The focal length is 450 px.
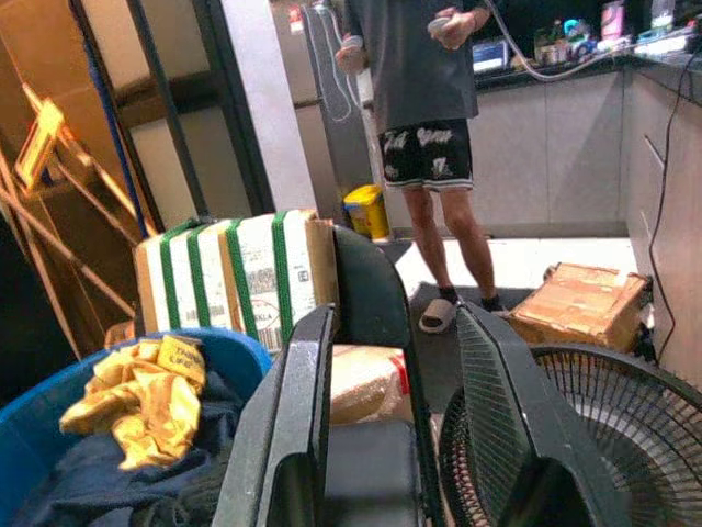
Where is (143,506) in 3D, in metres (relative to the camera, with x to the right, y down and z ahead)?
(-0.139, 0.168, 0.297)

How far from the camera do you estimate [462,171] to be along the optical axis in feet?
3.79

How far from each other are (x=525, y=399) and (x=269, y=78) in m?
1.15

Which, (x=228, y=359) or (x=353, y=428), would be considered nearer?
(x=228, y=359)

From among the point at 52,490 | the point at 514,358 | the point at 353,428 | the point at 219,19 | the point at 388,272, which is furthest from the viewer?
the point at 219,19

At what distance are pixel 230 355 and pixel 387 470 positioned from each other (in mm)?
316

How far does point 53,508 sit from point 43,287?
333mm

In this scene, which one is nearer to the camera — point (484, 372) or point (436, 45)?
point (484, 372)

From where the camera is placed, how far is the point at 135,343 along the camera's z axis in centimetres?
50.1

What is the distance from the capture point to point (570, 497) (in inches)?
2.52

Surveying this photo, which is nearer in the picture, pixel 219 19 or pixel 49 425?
pixel 49 425

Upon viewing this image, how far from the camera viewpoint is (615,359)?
41.9cm

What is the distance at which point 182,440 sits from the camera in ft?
1.32

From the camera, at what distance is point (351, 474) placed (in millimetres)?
642

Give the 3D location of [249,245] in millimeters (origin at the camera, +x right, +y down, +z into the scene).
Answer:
(-121, -14, 534)

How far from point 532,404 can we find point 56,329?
0.61 meters

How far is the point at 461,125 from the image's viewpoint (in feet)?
3.79

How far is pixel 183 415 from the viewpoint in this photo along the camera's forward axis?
0.42 m

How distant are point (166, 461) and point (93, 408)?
0.11 m

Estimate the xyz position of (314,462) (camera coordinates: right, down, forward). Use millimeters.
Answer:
(-6, 32, 69)

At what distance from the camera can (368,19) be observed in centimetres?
116.9

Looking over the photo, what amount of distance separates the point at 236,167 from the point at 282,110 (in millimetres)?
201

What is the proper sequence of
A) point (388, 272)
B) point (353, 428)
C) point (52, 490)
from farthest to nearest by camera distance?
point (353, 428) > point (388, 272) > point (52, 490)
